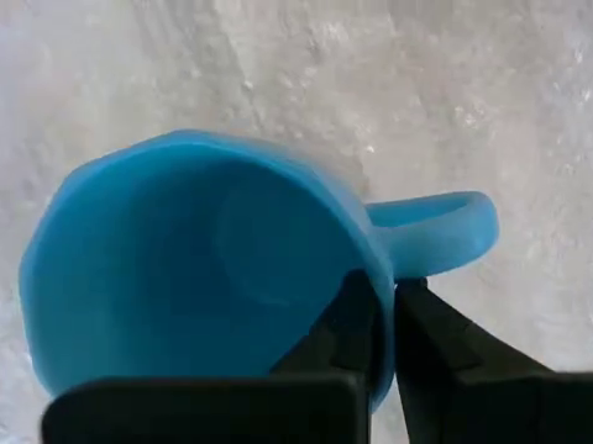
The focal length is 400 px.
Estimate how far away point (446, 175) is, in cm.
23.0
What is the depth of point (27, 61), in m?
0.203
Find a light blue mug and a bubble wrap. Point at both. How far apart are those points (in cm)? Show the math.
Light blue mug: pixel (201, 238), depth ≈ 14.6 cm
Bubble wrap: pixel (559, 104), depth ≈ 23.1 cm
Offset in the image plane ≈ 19.2 cm
Depth offset = 23.1 - 14.6 = 8.5 cm
Distance = sqrt(offset in the image plane^2 + depth offset^2) = sqrt(19.2^2 + 8.5^2) = 21.0 cm
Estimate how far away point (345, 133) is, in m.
0.222
